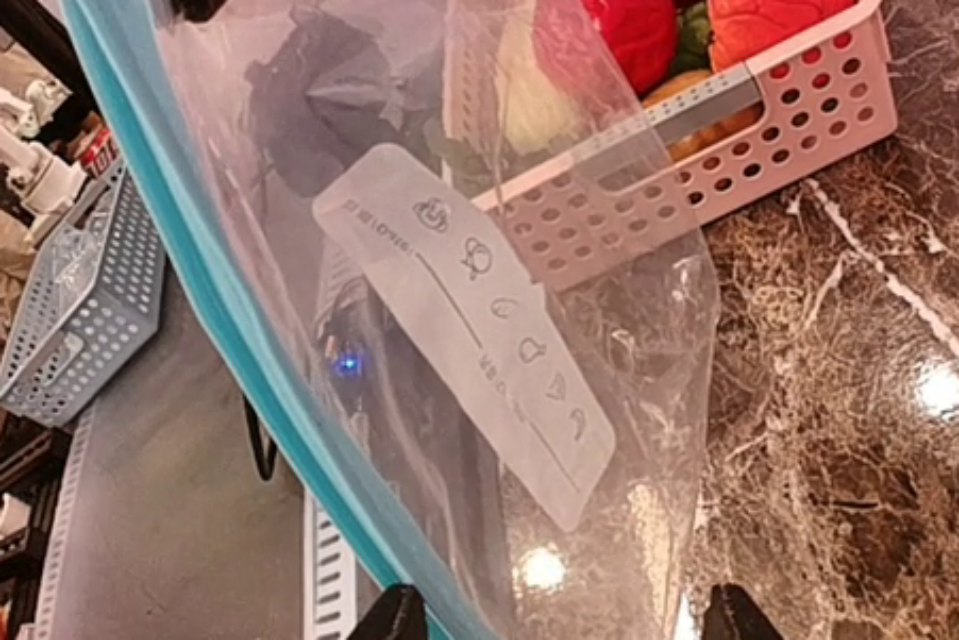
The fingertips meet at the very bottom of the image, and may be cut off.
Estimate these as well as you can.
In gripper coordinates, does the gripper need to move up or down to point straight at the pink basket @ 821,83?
Up.

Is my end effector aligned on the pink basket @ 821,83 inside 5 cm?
No.

